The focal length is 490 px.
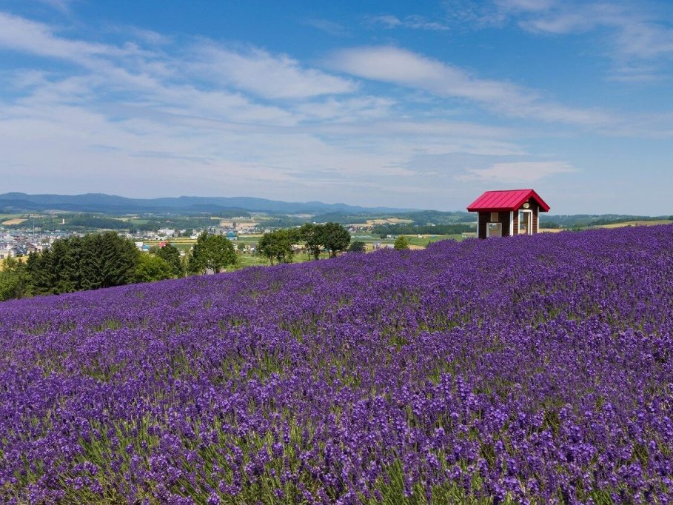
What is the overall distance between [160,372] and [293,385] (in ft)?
4.28

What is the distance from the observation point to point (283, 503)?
7.42 ft

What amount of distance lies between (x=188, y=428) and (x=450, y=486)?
1.41 metres

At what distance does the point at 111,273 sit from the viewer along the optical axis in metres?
50.4

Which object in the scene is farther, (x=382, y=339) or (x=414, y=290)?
(x=414, y=290)

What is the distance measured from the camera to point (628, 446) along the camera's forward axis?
2074 millimetres

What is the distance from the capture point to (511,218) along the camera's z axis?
75.3ft

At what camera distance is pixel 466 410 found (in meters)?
2.53

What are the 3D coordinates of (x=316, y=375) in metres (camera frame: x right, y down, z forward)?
(-0.14, 0.86, 3.44)

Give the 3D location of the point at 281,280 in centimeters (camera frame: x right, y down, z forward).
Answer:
(-86, 43, 760)

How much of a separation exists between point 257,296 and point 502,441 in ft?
15.4

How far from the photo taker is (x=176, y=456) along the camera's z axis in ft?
8.38

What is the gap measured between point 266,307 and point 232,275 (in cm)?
381

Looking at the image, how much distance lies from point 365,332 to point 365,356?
56 cm

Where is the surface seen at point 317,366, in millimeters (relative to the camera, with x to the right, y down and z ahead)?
(-140, 819, 3526)

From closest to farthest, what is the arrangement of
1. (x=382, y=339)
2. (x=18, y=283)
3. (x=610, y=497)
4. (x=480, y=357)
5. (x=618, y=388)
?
(x=610, y=497), (x=618, y=388), (x=480, y=357), (x=382, y=339), (x=18, y=283)

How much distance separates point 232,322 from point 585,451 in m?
3.72

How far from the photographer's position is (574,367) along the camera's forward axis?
2865mm

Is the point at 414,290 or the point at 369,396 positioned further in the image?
the point at 414,290

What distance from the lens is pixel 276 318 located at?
4725mm

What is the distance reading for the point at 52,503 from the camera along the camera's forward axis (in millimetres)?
2666

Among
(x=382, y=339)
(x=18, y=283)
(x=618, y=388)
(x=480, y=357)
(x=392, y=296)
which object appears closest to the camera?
(x=618, y=388)

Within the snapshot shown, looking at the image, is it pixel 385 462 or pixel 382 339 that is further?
pixel 382 339
